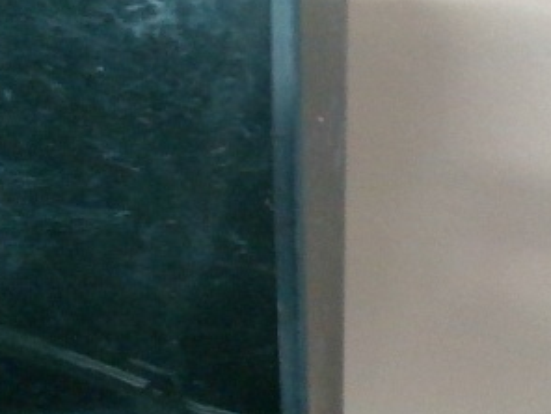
Camera distance of the spot at (527, 135)? Tell me briefly.
Answer: In this image, the depth of the spot at (527, 135) is roughly 12.4 inches.
Estimate the true distance between the spot at (92, 23) and the spot at (92, 245). Tell me briefly.
Answer: The distance separating the spot at (92, 23) and the spot at (92, 245) is roughly 2.8 inches.
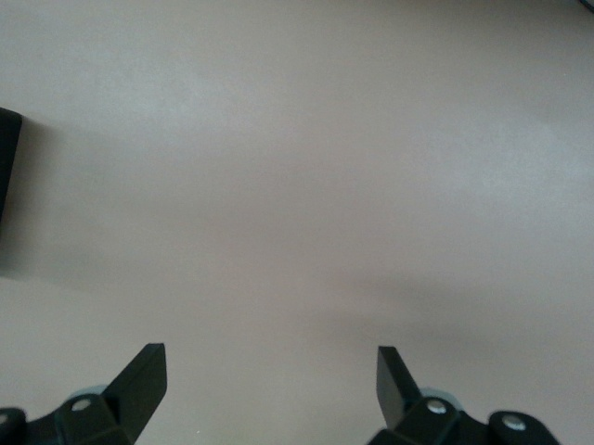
Camera distance of the spot at (442, 403)? Tell me briefly.
Answer: In this image, the depth of the spot at (442, 403) is roughly 4.0 inches.
Estimate the true distance between the spot at (556, 287) and the spot at (483, 249). Tell me briefly.
Answer: The distance separating the spot at (556, 287) and the spot at (483, 249) is roughly 5.5 inches.
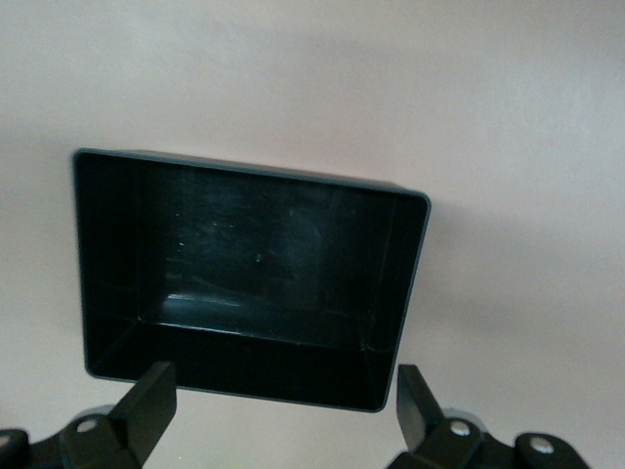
Camera distance of the spot at (370, 305)? Tell me briefly.
Answer: In this image, the depth of the spot at (370, 305) is roughly 19.0 inches.
Estimate the true distance between the spot at (480, 74) and the spot at (283, 269). Tell me briefly.
Answer: The distance separating the spot at (480, 74) and the spot at (283, 269) is roughly 12.3 inches.
